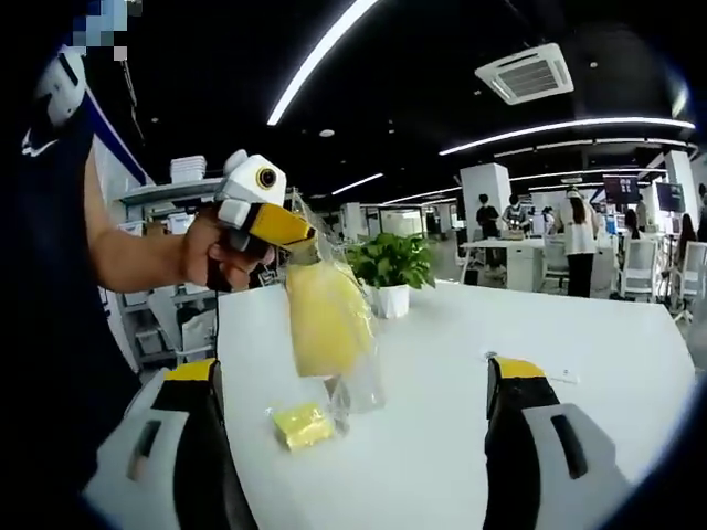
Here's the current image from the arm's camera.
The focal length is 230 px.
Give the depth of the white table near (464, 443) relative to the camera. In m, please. Maybe 0.251 m.
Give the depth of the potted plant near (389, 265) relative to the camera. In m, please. Maybe 0.782 m.
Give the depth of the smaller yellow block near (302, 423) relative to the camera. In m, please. Maybe 0.311 m.
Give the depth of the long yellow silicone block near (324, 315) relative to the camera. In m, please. Maybe 0.117 m.
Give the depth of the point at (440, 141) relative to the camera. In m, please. Maybe 3.822 m.
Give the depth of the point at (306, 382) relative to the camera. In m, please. Maybe 0.496 m.
